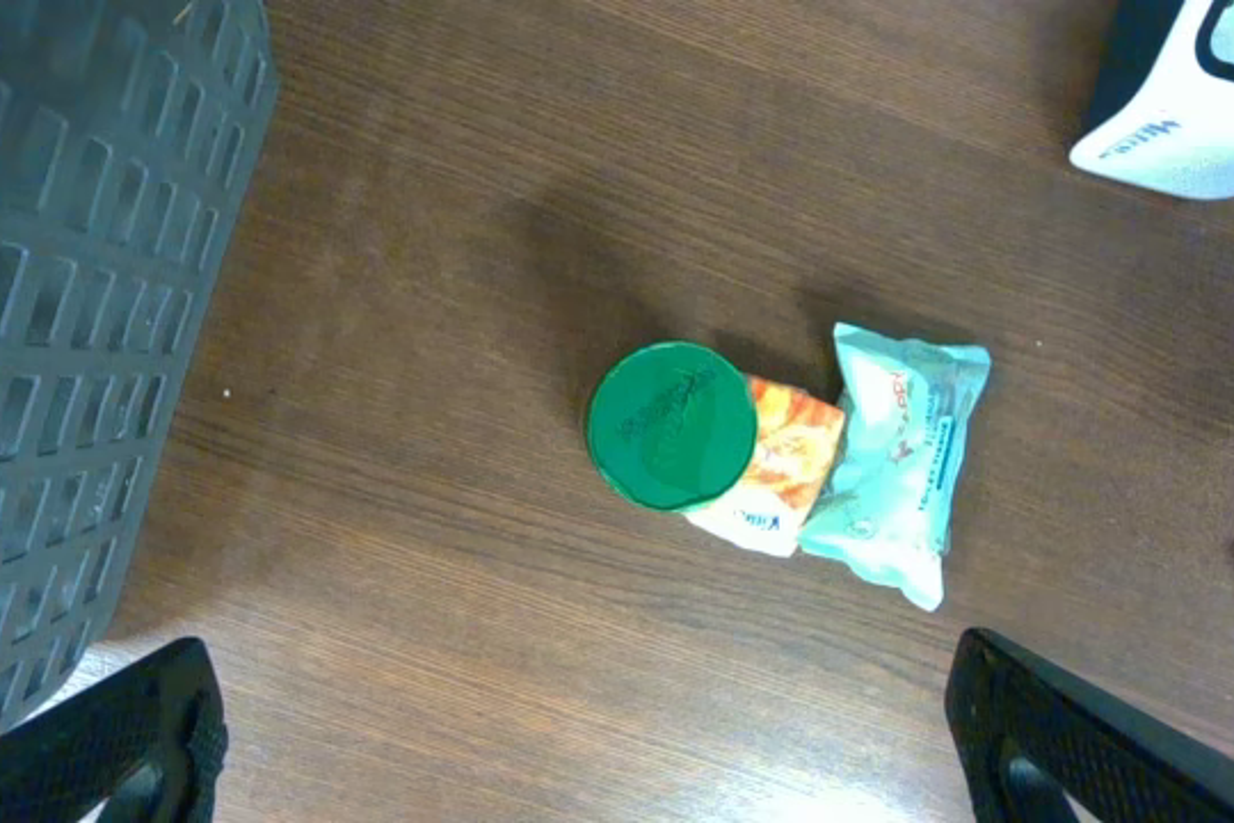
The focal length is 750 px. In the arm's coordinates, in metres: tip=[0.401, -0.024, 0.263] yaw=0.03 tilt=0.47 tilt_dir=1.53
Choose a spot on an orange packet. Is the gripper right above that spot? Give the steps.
Orange packet: at (757, 515)
Going straight down, the gripper lands at: (566, 488)
Gap right in the picture ≈ 0.087 m
Gap up in the picture ≈ -0.010 m
Picture right, in the arm's axes = (cos(yaw), sin(yaw)) = (cos(0.03), sin(0.03)) = (1.000, 0.030)
Picture up, in the arm's axes = (-sin(yaw), cos(yaw)) = (-0.030, 1.000)
Move = gap right · picture right + gap up · picture up = 0.087 · (1.000, 0.030) + (-0.010) · (-0.030, 1.000) = (0.087, -0.007) m
Goal = tip + move = (0.401, -0.024) + (0.087, -0.007) = (0.488, -0.031) m
Length of the move = √(0.087² + (-0.007)²) = 0.087 m
Lined up (within 0.02 m)? 0.087 ≥ 0.02, so no
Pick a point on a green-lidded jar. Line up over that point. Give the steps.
Green-lidded jar: at (670, 412)
Going straight down, the gripper lands at: (566, 488)
Gap right in the picture ≈ 0.038 m
Gap up in the picture ≈ 0.037 m
Picture right, in the arm's axes = (cos(yaw), sin(yaw)) = (cos(0.03), sin(0.03)) = (1.000, 0.030)
Picture up, in the arm's axes = (-sin(yaw), cos(yaw)) = (-0.030, 1.000)
Move = gap right · picture right + gap up · picture up = 0.038 · (1.000, 0.030) + 0.037 · (-0.030, 1.000) = (0.037, 0.038) m
Goal = tip + move = (0.401, -0.024) + (0.037, 0.038) = (0.438, 0.014) m
Length of the move = √(0.037² + 0.038²) = 0.053 m
Lined up before the move (within 0.02 m)? 0.053 ≥ 0.02, so no
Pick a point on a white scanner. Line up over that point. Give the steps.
White scanner: at (1205, 110)
Going straight down, the gripper lands at: (566, 488)
Gap right in the picture ≈ 0.272 m
Gap up in the picture ≈ 0.169 m
Picture right, in the arm's axes = (cos(yaw), sin(yaw)) = (cos(0.03), sin(0.03)) = (1.000, 0.030)
Picture up, in the arm's axes = (-sin(yaw), cos(yaw)) = (-0.030, 1.000)
Move = gap right · picture right + gap up · picture up = 0.272 · (1.000, 0.030) + 0.169 · (-0.030, 1.000) = (0.267, 0.177) m
Goal = tip + move = (0.401, -0.024) + (0.267, 0.177) = (0.668, 0.153) m
Length of the move = √(0.267² + 0.177²) = 0.320 m
Lined up before the move (within 0.02 m)? 0.320 ≥ 0.02, so no
